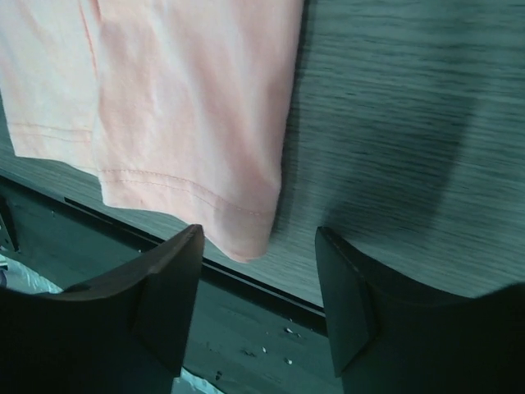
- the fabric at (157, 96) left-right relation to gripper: Left.
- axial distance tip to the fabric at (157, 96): 0.058 m.
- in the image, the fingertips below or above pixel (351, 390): Above.
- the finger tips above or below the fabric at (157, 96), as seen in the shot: Below.
